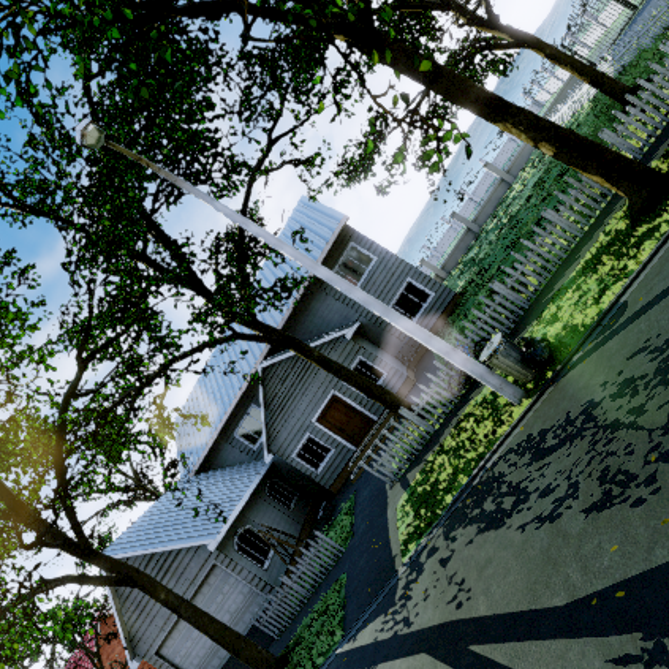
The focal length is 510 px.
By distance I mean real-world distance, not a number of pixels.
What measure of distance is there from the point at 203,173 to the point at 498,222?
701 inches

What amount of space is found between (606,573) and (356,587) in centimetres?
778

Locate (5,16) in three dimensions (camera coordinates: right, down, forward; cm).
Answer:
(-350, -333, 545)

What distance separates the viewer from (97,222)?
10.6m

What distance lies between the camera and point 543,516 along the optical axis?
6.76 m

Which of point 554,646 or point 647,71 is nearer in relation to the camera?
point 554,646

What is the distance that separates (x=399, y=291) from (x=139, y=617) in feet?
56.7

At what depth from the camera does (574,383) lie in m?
8.55

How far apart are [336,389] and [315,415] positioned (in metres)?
1.42

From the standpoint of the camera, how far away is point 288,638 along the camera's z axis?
14.1m

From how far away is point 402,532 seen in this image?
36.9 ft

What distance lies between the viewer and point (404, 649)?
7702 millimetres

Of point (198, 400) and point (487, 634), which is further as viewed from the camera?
point (198, 400)

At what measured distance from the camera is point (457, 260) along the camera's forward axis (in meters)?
34.4

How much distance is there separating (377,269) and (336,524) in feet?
37.6

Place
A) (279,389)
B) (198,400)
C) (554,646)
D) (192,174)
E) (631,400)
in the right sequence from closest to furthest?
(554,646) < (631,400) < (192,174) < (279,389) < (198,400)

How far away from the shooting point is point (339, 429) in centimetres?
2134

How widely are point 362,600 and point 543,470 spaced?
562 cm

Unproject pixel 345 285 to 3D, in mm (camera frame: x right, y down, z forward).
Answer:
(163, -891, 9981)

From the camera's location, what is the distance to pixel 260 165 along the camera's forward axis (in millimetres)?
15875

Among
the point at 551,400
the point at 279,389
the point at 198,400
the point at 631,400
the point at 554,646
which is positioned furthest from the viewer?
the point at 198,400

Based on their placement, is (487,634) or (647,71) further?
(647,71)

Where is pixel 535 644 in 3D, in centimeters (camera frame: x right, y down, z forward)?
(212, 331, 526)
